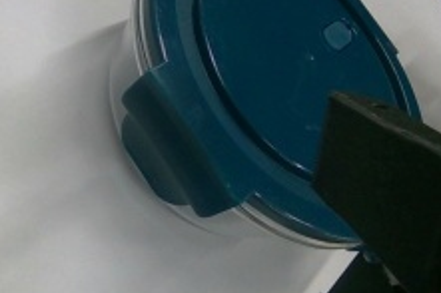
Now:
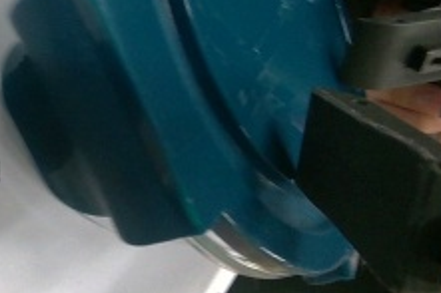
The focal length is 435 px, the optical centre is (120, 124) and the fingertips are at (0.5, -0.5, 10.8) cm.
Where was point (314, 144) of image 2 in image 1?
[331, 150]
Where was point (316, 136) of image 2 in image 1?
[333, 138]
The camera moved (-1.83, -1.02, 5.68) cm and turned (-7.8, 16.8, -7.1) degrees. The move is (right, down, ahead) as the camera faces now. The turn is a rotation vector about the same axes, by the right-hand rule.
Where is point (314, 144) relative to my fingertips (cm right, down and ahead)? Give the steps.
Match in image 1: (331, 150)
Lens distortion: small
Corrected for the turn = (331, 150) rotated by (7.8, -16.8, 7.1) degrees = (189, 107)
Shift in x = 189 - 314 = -125 px
Pixels from centre = 189 - 120 = 69 px
Depth = (focal length * move right - pixels from centre * move ahead) / shift = (435 * (-1.83) - 69 * 5.68) / (-125) = (-796.05 - 391.92) / (-125) = -1187.97 / (-125) = 9.5 cm
Right of the camera = (x - centre x) * depth / focal length = (314 - 120) * 9.5 / 435 = 4.2 cm
Down from the camera = (y - centre y) * depth / focal length = (144 - 124) * 9.5 / 435 = 0.4 cm
Offset = (right, down, depth) - fingertips = (4.2, 0.4, 9.5) - (0.5, -0.5, 10.8) = (3.7, 0.9, -1.3) cm
Is that point where the fingertips would close? maybe
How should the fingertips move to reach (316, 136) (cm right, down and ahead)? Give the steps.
Match in image 1: (333, 138)
Lens distortion: small
Corrected for the turn = (333, 138) rotated by (7.8, -16.8, 7.1) degrees = (192, 96)
Shift in x = 192 - 316 = -124 px
Pixels from centre = 192 - 120 = 72 px
Depth = (focal length * move right - pixels from centre * move ahead) / shift = (435 * (-1.83) - 72 * 5.68) / (-124) = (-796.05 - 408.96) / (-124) = -1205.01 / (-124) = 9.7 cm
Right of the camera = (x - centre x) * depth / focal length = (316 - 120) * 9.7 / 435 = 4.4 cm
Down from the camera = (y - centre y) * depth / focal length = (136 - 124) * 9.7 / 435 = 0.3 cm
Offset = (right, down, depth) - fingertips = (4.4, 0.3, 9.7) - (0.5, -0.5, 10.8) = (3.9, 0.8, -1.1) cm
Is that point where the fingertips would close? maybe
